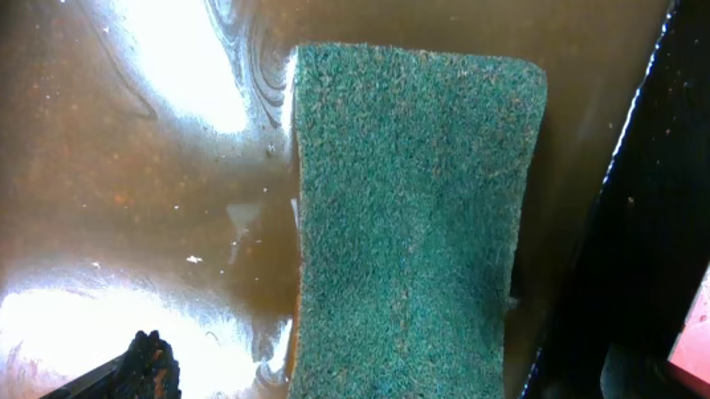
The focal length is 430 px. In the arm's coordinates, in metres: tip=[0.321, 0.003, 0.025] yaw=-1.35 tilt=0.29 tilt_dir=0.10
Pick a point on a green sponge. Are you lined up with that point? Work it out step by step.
Green sponge: pixel (417, 121)
Going straight down, the gripper lands at: (384, 334)
Offset right in the image ≈ 0.008 m
Offset up in the image ≈ 0.054 m
Image right, in the arm's axes = (cos(yaw), sin(yaw)) = (cos(-1.35), sin(-1.35)) = (0.219, -0.976)
Image up, in the arm's axes = (-sin(yaw), cos(yaw)) = (0.976, 0.219)
Move = offset right * image right + offset up * image up = 0.008 * (0.219, -0.976) + 0.054 * (0.976, 0.219) = (0.054, 0.004) m
Goal = tip + move = (0.321, 0.003) + (0.054, 0.004) = (0.375, 0.007) m
Distance to move = sqrt(0.054^2 + 0.004^2) = 0.054 m
Lined up (within 0.02 m)? 0.054 >= 0.02, so no
